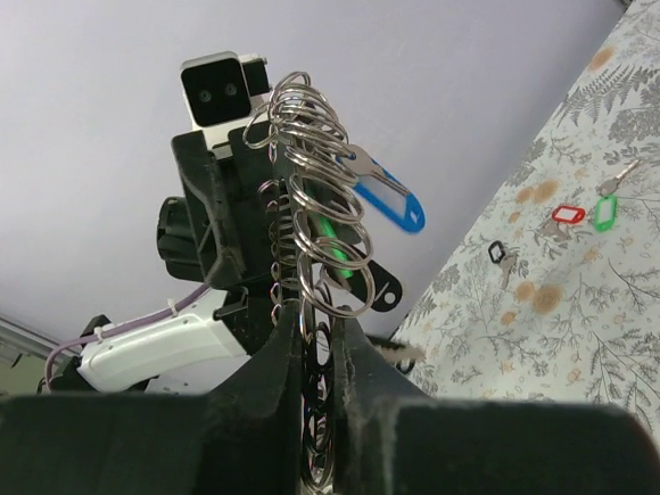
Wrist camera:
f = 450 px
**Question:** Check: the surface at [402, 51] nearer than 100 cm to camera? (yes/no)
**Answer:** yes

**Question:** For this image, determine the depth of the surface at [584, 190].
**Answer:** roughly 55.5 cm

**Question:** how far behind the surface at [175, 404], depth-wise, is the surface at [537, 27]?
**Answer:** roughly 70.8 cm

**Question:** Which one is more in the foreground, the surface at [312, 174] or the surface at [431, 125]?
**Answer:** the surface at [312, 174]

